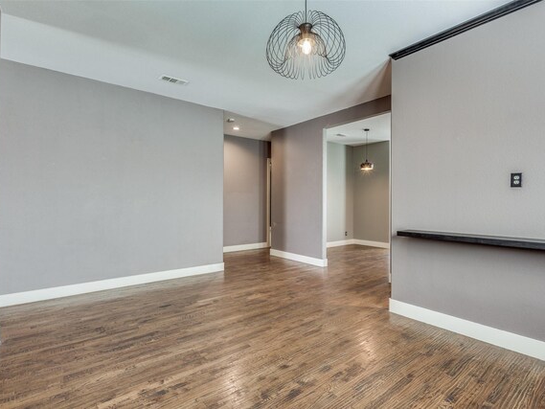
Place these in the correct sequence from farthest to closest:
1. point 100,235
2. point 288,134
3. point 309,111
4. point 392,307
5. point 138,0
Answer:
1. point 288,134
2. point 309,111
3. point 100,235
4. point 392,307
5. point 138,0

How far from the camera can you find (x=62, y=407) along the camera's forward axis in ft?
5.79

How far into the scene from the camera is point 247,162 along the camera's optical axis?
7337mm

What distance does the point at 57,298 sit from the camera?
3.69 m

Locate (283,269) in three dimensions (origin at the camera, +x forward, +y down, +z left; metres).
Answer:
(5.15, 1.15, -0.21)

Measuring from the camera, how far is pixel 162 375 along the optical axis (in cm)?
206

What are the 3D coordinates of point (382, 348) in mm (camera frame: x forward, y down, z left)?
(2367, 1178, -906)

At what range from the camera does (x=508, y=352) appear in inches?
89.6

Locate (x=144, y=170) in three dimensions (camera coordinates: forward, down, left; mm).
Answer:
(4364, -491, 1869)

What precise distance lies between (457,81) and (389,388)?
263 centimetres

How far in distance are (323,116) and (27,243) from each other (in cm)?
469

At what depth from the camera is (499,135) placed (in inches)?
93.7

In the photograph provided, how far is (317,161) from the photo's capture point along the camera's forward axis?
5.47 metres

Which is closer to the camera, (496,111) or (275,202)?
(496,111)

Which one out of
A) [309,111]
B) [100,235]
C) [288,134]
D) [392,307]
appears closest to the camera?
[392,307]

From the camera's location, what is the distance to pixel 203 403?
1765 millimetres

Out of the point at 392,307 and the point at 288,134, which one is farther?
the point at 288,134

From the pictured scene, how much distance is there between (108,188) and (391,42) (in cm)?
388

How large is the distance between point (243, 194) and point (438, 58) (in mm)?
5231

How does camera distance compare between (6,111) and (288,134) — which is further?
(288,134)

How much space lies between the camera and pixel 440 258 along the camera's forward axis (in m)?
2.76

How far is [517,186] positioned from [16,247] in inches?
201

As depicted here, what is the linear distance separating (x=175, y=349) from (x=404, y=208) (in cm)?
254
